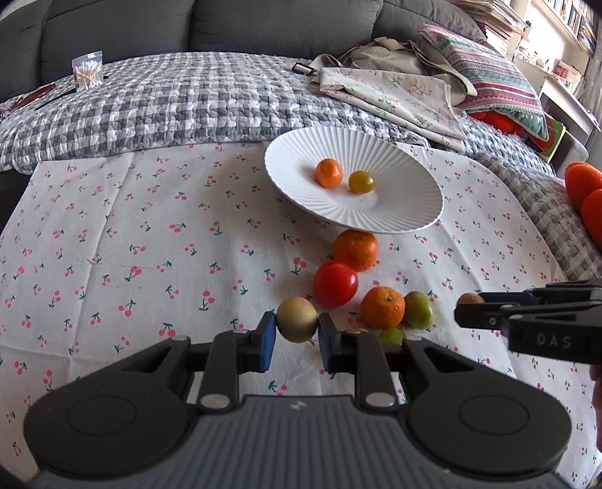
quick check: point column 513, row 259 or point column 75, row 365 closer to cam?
point column 75, row 365
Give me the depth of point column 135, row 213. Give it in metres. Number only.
0.269
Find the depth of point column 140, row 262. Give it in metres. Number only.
0.233
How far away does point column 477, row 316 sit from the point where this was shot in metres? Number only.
0.152
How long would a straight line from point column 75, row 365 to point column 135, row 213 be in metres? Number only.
0.174
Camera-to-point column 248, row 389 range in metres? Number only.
0.177
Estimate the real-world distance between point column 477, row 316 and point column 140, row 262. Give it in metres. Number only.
0.278
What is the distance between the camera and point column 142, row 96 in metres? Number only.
0.339
